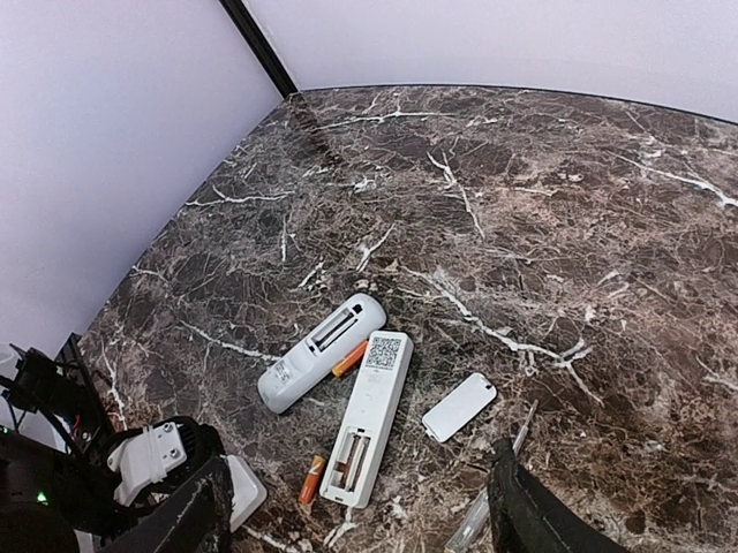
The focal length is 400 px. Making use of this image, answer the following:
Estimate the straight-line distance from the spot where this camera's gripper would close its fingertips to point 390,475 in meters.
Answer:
0.216

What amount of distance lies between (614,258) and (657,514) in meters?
0.216

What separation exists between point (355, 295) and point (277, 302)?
4.35 inches

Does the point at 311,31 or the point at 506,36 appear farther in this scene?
the point at 311,31

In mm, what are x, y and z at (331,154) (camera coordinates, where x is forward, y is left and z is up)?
(585, 41, 187)

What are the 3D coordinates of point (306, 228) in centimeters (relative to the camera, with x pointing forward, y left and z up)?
(50.2, 6.7, 6.2)

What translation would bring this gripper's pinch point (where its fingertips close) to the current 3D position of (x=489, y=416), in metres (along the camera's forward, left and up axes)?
(0.185, -0.100, -0.054)

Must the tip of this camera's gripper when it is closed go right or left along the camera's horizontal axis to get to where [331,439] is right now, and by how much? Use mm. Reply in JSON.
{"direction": "left", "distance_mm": 23}

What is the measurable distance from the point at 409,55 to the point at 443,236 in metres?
0.387

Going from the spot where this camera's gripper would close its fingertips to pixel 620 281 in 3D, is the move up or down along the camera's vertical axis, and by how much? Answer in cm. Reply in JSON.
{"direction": "up", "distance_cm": 4.8}

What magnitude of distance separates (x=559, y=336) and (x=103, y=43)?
83.1 centimetres

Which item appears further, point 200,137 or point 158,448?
point 200,137

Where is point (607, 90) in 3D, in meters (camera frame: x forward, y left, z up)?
(0.428, -0.343, 0.257)

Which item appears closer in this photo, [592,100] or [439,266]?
[439,266]

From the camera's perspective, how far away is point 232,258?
0.534 metres

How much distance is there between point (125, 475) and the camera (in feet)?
0.759

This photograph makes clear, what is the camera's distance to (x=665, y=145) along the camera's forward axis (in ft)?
1.107

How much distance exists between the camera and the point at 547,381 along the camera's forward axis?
10.73 inches

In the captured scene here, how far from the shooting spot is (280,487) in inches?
12.19

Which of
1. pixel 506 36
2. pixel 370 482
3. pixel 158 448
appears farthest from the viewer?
pixel 506 36

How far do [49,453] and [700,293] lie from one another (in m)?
0.515

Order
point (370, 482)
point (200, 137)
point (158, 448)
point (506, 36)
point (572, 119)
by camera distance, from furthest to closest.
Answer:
point (200, 137)
point (506, 36)
point (572, 119)
point (370, 482)
point (158, 448)

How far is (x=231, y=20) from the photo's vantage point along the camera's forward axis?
2.337 feet

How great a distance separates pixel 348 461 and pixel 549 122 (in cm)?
44.3

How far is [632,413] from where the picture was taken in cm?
22.8

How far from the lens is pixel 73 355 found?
0.595 m

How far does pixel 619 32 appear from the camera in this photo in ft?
1.153
